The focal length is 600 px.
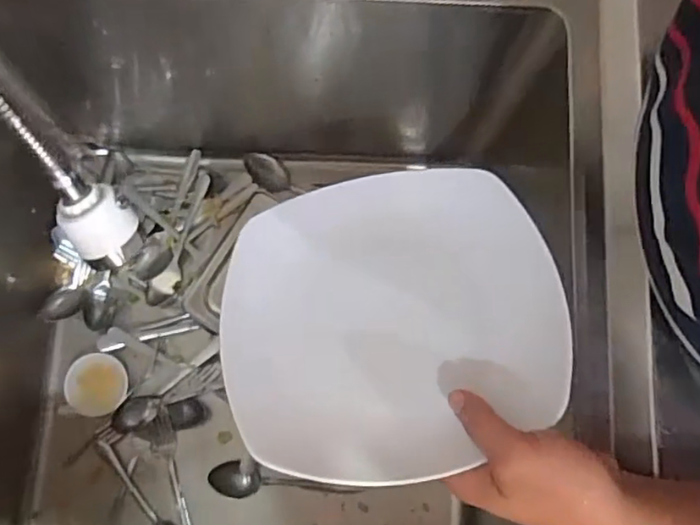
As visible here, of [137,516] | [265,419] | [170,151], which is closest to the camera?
[265,419]

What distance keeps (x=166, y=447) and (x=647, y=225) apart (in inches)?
20.97

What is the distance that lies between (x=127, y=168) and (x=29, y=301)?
0.658ft

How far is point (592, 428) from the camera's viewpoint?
410 mm

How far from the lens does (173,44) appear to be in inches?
27.20

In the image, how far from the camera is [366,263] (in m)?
0.460

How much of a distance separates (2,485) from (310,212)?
0.505 m

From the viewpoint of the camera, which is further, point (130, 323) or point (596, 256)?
point (130, 323)

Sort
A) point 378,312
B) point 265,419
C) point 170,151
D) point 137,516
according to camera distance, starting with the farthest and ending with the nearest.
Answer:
1. point 170,151
2. point 137,516
3. point 378,312
4. point 265,419

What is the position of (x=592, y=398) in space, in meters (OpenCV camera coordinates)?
(0.165, 0.094, 0.418)

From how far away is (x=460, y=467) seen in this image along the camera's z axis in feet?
1.176

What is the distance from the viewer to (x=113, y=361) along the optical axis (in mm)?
672

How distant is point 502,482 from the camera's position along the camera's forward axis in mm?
336

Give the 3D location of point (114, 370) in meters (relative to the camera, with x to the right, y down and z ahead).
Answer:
(-0.275, 0.126, 0.671)

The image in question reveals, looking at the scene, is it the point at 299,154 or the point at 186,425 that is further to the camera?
the point at 299,154

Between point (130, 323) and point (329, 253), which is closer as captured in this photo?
point (329, 253)

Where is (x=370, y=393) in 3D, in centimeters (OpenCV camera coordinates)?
(1.3, 9.1, 41.1)

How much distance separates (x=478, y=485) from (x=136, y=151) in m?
0.582

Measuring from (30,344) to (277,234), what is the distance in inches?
16.12

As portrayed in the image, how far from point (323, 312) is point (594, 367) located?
0.192 meters

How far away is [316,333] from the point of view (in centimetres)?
44.0

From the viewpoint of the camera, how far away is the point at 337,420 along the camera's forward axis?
1.306 ft

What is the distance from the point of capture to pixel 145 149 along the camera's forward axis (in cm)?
73.9
